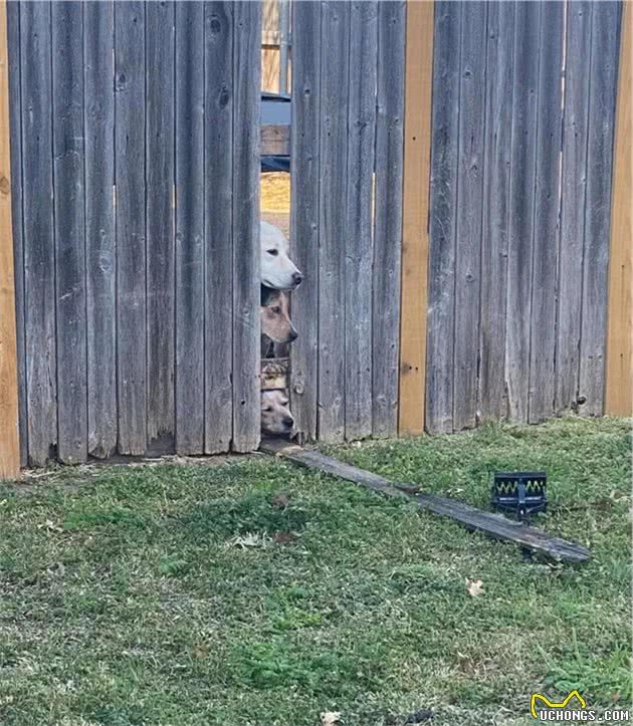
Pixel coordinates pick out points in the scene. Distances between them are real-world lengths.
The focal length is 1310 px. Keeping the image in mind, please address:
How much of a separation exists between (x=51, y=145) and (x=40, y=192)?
0.70ft

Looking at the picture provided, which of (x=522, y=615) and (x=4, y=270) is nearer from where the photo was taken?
(x=522, y=615)

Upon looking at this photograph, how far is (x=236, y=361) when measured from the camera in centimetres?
633

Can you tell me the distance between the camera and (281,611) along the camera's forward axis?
13.2 feet

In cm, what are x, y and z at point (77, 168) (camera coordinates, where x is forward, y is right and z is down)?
(586, -107, -87)

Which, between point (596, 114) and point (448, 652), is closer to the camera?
point (448, 652)

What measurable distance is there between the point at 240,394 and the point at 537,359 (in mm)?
1762

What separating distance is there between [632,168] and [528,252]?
0.82 meters

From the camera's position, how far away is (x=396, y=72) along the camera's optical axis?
21.4 feet

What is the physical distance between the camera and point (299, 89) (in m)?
6.32

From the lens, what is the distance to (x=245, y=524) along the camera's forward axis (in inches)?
191

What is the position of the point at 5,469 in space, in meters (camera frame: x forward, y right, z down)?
(5.72, -1.36, 0.47)

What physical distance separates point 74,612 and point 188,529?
2.89 feet

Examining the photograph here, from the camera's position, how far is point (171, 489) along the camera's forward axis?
216 inches

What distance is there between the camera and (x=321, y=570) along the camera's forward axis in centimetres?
440

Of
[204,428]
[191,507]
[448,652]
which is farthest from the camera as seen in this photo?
[204,428]

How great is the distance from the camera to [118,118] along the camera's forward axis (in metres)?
5.93

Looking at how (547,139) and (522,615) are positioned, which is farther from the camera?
(547,139)

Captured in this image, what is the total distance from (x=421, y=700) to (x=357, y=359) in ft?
11.1

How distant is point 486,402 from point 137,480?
2203 millimetres

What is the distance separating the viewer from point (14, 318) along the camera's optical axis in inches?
226

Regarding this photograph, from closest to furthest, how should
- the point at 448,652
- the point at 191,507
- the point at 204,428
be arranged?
the point at 448,652 → the point at 191,507 → the point at 204,428

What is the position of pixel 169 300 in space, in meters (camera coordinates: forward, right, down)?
(6.14, -0.69, -0.29)
